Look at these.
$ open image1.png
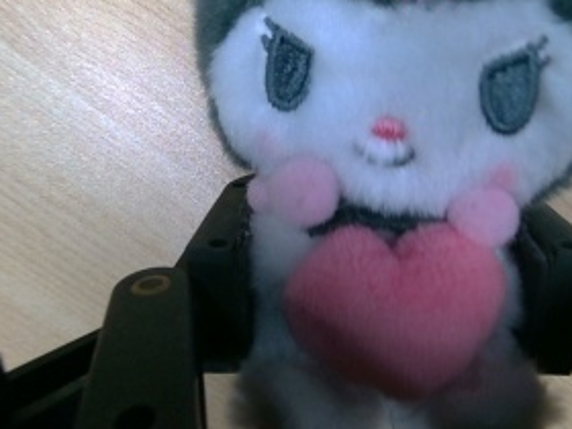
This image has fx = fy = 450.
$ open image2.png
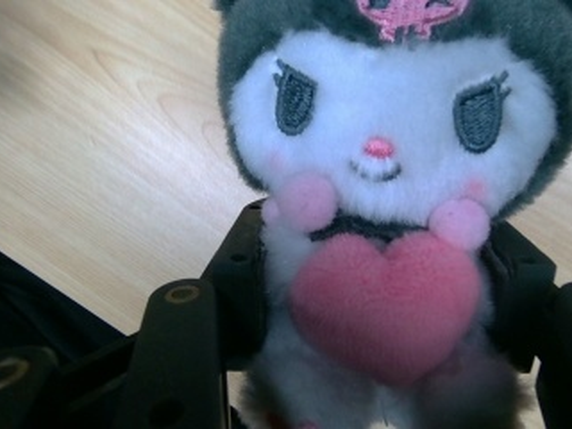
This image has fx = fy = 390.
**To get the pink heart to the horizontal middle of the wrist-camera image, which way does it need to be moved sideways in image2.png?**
left

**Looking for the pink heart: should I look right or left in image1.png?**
right

